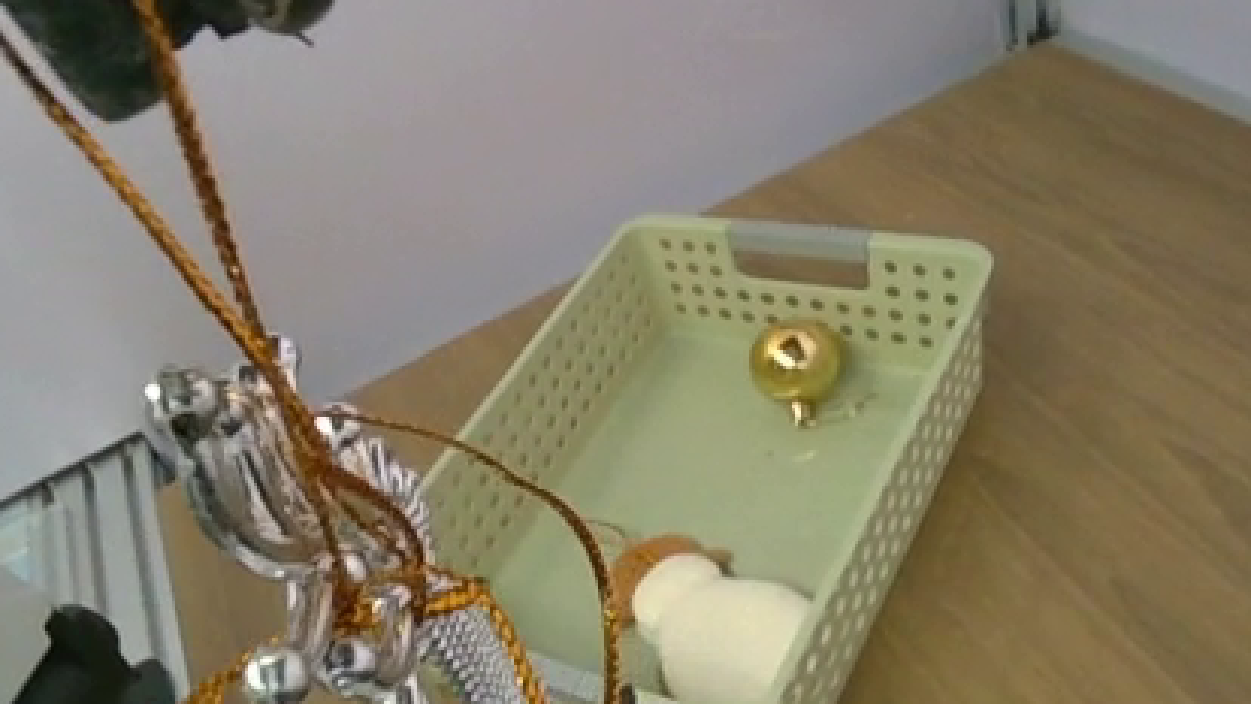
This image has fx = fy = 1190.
How much jaw opening does the gold ball require?
Around 48 millimetres, I'd say.
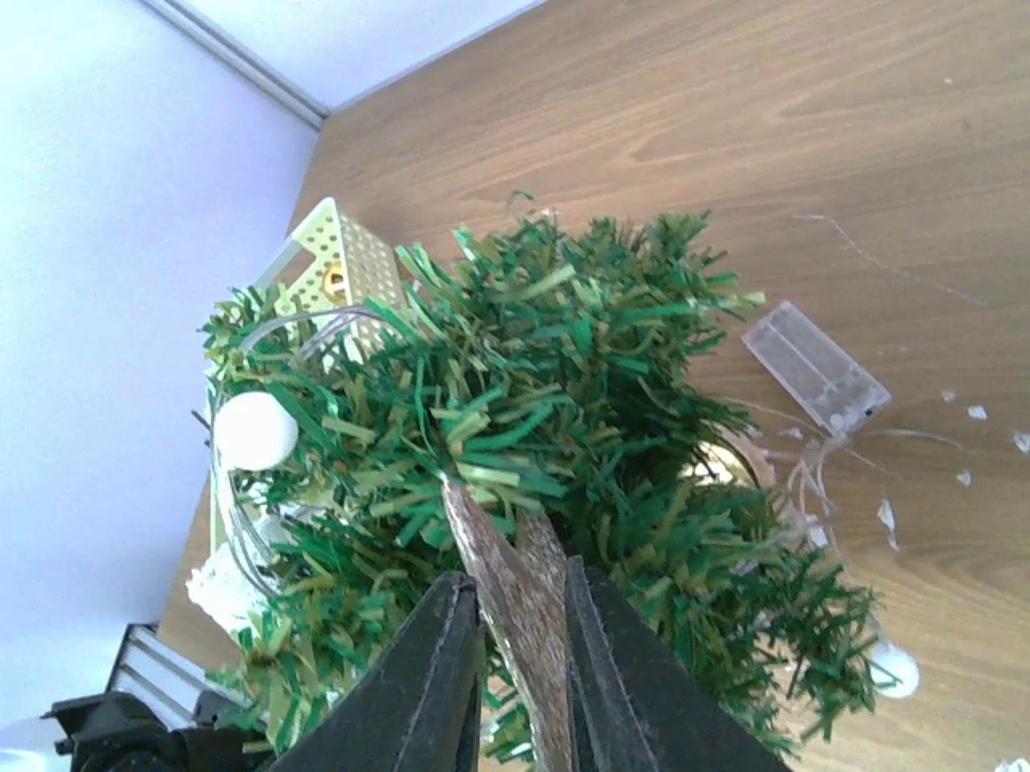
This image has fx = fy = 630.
How much jaw opening does the white snowman ornament at (255, 430) require?
Around 16 millimetres, I'd say.
